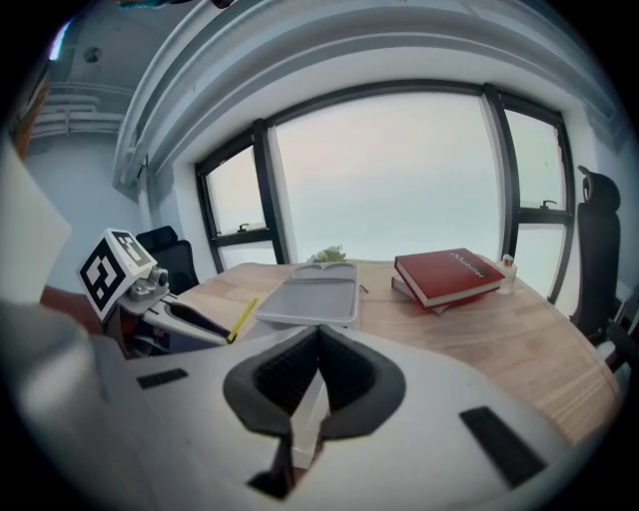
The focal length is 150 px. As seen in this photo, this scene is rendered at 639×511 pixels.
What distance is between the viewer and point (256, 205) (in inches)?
45.46

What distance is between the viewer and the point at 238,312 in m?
0.41

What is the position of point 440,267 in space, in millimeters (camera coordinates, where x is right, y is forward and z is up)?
(290, 308, -34)

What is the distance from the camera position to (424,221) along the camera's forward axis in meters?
0.81

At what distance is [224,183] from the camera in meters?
1.18

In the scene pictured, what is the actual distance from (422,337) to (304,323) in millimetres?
227

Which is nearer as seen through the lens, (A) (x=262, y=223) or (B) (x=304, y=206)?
(B) (x=304, y=206)

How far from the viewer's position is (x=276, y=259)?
3.991 feet

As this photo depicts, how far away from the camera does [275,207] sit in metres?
1.03

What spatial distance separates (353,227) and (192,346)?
3.171 ft

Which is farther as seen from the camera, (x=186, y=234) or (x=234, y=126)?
(x=186, y=234)

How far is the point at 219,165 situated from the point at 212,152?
17.4 centimetres

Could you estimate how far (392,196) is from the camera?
83.1 cm

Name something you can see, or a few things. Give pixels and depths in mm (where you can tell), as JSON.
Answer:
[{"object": "box", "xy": [318, 297], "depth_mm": 302}, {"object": "yellow stick", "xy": [243, 317]}]

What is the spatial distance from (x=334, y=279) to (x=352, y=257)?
710mm

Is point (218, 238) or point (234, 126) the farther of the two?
point (218, 238)

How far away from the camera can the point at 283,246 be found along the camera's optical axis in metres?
1.11

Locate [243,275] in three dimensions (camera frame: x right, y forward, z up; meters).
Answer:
(-0.401, 0.719, -0.114)
